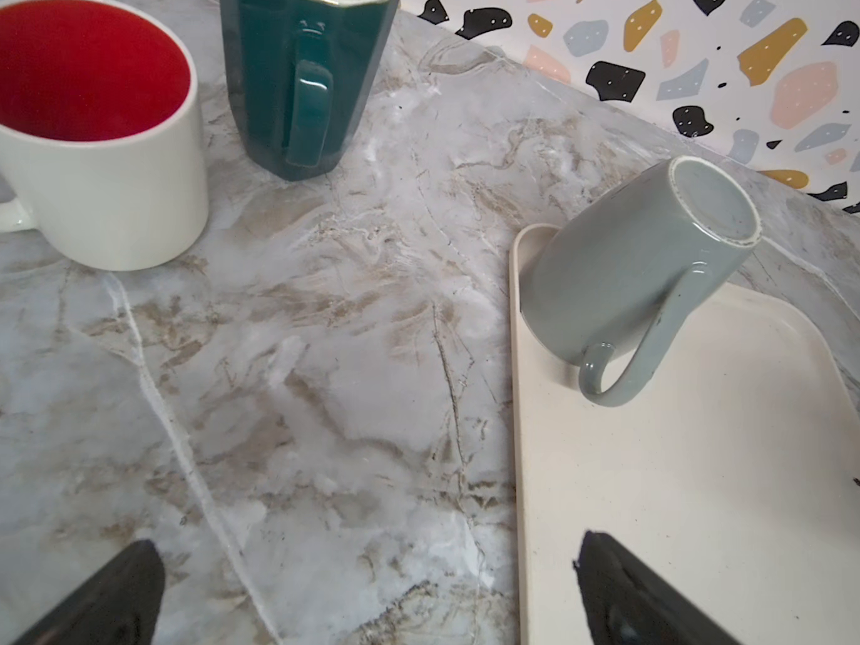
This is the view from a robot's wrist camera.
Moving sideways, through which edge could the marble leave the frame after the shorter trip: left or right?
(a) left
(b) right
Answer:
(a)
Treating the picture as a map oriented with north at the top, which is further south: the marble or the mug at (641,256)?
(a) the mug
(b) the marble
Answer:
(b)
Tapping the mug on its left side as the camera sees it: will that move the mug away from the marble?
(a) yes
(b) no
Answer:
(a)
Which is nearer to bumping into the bottom border of the picture: the mug or the marble?
(a) the marble
(b) the mug
Answer:
(a)
